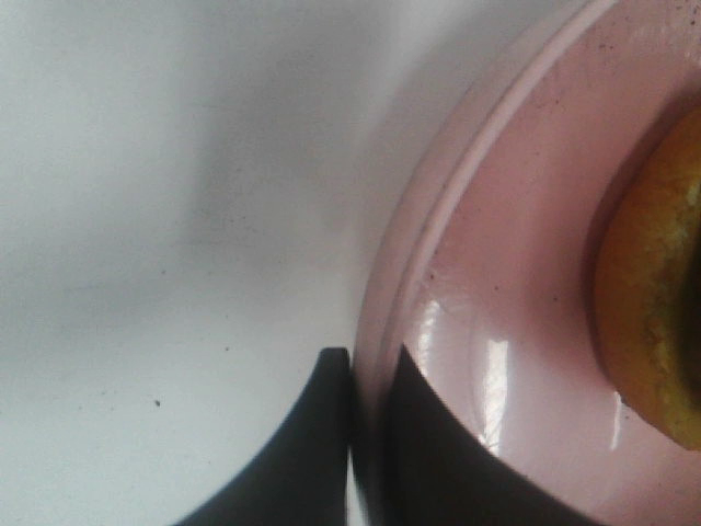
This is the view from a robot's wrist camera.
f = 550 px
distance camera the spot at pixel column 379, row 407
approx. 96 millimeters
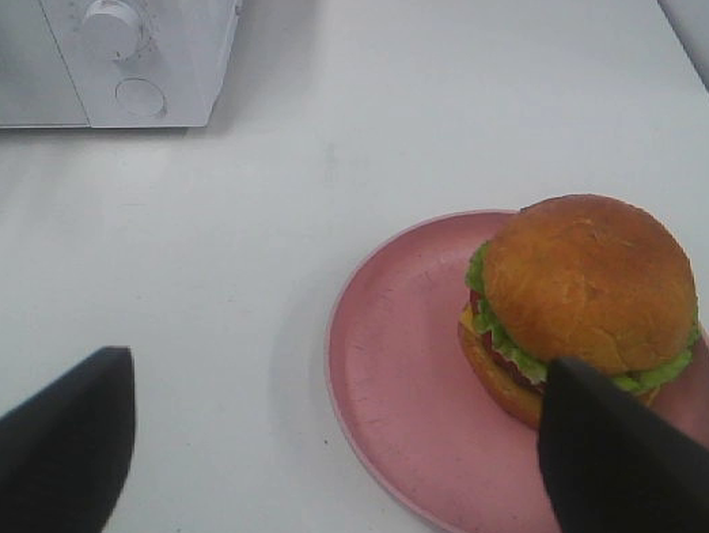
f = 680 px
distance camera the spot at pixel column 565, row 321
approx. 315 millimeters
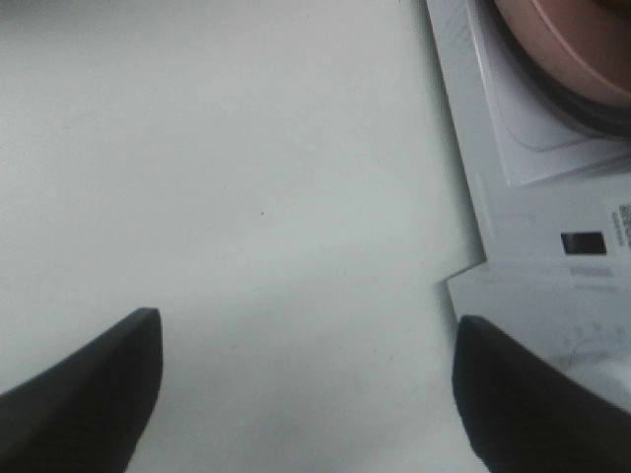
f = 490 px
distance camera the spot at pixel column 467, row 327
approx. 122 millimeters
